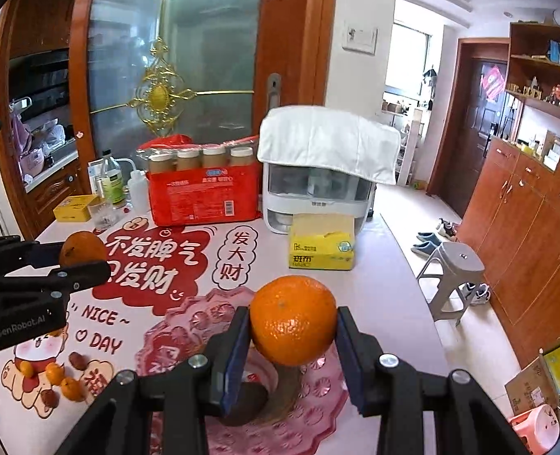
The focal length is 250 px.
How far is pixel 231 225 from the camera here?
64.0 cm

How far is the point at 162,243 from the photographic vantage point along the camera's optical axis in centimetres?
56.5

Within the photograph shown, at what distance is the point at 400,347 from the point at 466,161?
282.5 centimetres

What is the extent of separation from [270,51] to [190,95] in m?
0.26

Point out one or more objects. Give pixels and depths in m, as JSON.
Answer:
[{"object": "kiwi", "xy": [250, 409], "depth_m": 0.237}]

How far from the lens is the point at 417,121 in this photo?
8.173ft

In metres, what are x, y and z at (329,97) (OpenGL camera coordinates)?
(0.125, 0.344, -0.588)

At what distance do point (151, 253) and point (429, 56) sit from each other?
3.48 m

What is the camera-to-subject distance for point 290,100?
1.985 feet

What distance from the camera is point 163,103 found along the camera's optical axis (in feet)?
2.06

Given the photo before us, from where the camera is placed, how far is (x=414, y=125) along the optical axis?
251.9 cm

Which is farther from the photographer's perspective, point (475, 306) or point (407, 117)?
point (407, 117)

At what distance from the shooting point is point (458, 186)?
2.37 metres

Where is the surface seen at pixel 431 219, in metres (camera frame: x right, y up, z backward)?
(1.538, 0.105, -2.228)

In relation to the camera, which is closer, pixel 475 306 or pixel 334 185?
pixel 334 185

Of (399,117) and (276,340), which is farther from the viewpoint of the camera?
(399,117)

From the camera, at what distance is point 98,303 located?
1.293 ft

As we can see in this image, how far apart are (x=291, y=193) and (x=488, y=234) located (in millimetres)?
1749
